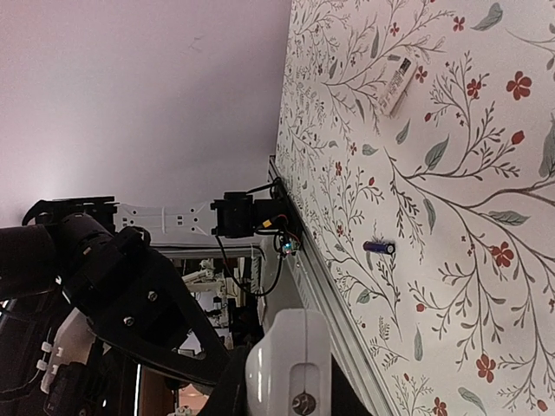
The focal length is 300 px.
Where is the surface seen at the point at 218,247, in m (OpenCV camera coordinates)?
(-0.183, 0.123, 0.883)

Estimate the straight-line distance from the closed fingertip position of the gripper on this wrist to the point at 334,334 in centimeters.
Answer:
31.4

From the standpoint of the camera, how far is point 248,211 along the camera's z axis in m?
0.555

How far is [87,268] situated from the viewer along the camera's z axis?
15.0cm

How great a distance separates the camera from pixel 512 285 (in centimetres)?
12.7

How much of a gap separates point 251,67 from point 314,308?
536 mm

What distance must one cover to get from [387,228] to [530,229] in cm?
14.8

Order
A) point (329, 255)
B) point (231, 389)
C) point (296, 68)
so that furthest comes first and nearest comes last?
point (296, 68), point (329, 255), point (231, 389)

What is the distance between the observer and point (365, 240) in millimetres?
301

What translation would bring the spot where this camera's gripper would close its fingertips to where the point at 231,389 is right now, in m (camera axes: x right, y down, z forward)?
(-0.014, -0.005, -0.026)

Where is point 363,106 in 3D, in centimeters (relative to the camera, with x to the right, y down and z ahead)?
(9.0, -10.7, 29.4)

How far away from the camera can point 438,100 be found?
0.184 metres

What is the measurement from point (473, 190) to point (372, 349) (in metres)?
0.200

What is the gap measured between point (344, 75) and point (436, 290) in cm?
26.5

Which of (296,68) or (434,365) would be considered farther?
(296,68)

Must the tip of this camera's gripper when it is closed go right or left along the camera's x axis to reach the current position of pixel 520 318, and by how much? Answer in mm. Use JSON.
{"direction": "right", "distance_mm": 132}

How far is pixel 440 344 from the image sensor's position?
0.593ft

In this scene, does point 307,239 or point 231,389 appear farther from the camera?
point 307,239

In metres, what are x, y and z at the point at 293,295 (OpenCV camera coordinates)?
(0.028, 0.174, 0.566)

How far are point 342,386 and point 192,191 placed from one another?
76.6 cm

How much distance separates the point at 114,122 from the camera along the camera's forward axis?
0.642 m

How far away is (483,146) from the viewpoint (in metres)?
0.149

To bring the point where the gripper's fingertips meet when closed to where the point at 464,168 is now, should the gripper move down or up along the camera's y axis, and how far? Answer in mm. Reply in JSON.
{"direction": "up", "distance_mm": 78}

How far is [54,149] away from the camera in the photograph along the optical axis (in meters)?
0.632

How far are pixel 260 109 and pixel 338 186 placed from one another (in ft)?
1.347

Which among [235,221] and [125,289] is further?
[235,221]

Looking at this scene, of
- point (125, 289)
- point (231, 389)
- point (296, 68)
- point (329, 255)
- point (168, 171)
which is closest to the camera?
point (231, 389)
